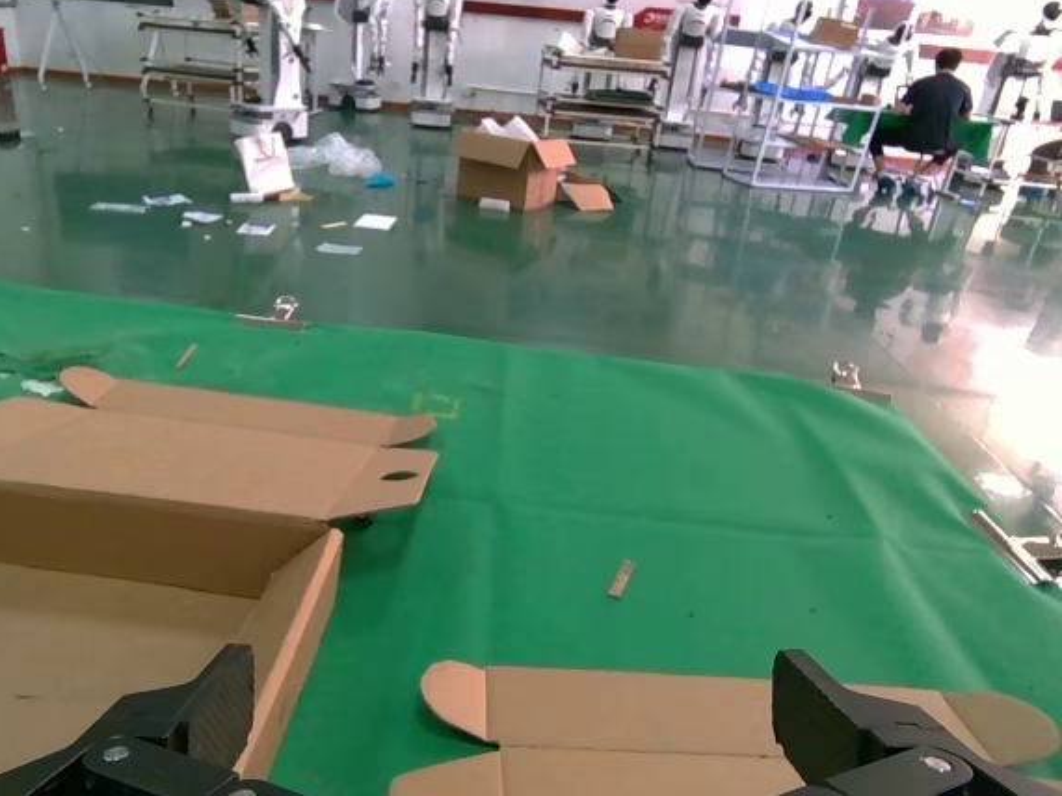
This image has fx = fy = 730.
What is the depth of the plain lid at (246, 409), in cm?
56.8
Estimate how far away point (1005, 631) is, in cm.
41.8
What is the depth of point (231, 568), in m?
0.391
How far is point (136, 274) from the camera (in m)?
2.805
